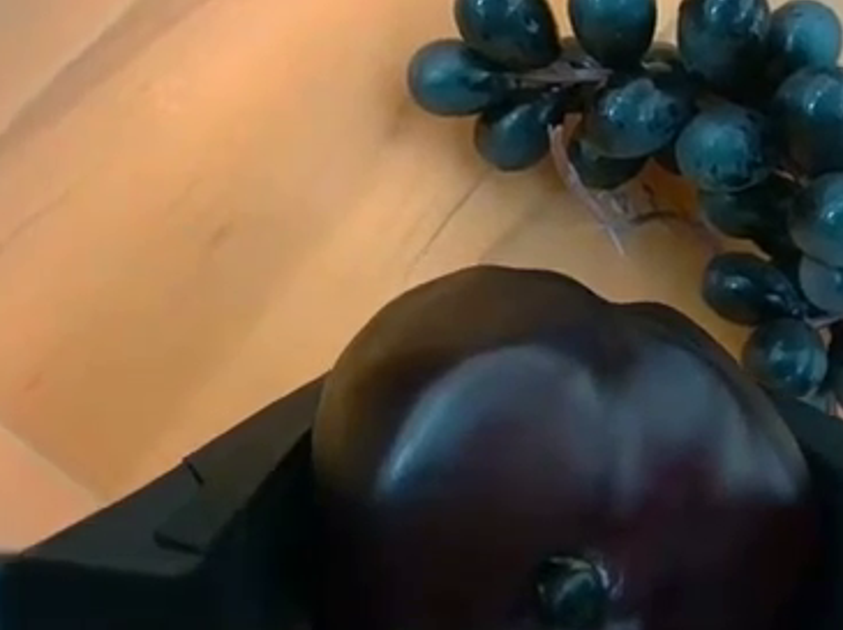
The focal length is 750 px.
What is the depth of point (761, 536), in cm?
7.1
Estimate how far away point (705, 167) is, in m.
0.147
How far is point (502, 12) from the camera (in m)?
0.146
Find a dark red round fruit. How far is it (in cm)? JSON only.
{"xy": [569, 534], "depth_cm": 6.9}
